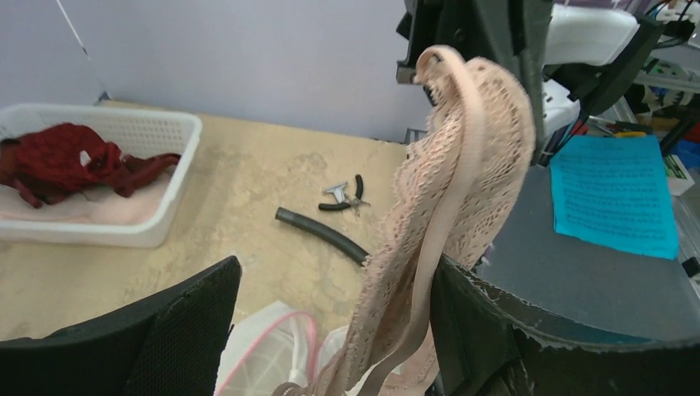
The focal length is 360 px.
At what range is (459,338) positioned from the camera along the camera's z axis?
112 mm

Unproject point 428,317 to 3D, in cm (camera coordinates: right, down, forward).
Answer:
(2.8, 4.4, 13.3)

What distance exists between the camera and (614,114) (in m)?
0.920

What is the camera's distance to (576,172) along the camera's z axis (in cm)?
75.9

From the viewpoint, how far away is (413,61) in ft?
0.699

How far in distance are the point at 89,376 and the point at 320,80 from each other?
29.23 inches

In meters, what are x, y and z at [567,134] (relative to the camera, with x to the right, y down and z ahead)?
(0.442, -0.139, 0.733)

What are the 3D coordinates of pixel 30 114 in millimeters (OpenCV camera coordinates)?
(-580, -155, 626)

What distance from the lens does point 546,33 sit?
16.3 cm

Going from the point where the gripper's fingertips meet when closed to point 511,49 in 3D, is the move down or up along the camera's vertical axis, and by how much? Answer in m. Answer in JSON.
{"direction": "up", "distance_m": 0.093}

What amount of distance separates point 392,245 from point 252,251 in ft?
1.699

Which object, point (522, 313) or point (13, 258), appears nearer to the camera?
point (522, 313)

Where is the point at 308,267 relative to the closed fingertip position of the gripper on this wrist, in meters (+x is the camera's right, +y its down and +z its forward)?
(-0.069, 0.084, 0.436)

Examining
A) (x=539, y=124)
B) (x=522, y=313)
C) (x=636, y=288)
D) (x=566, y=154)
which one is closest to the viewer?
(x=522, y=313)

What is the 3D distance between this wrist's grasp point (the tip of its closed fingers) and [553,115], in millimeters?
429

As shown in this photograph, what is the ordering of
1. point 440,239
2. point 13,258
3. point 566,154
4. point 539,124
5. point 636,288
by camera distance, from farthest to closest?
point 566,154, point 636,288, point 13,258, point 539,124, point 440,239

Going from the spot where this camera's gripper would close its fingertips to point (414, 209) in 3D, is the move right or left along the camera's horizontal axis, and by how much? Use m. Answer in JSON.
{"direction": "right", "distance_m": 0.027}

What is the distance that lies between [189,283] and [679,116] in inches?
47.63

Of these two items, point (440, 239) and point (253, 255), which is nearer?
point (440, 239)

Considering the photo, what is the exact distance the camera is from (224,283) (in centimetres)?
12.8

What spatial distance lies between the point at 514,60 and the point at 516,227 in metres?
0.568

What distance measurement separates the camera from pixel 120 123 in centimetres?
64.3

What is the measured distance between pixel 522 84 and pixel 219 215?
0.579 m

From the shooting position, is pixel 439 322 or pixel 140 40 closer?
pixel 439 322

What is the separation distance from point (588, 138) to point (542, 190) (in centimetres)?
20.3

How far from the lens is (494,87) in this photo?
0.122 meters

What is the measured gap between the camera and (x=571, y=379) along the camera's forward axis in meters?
0.056
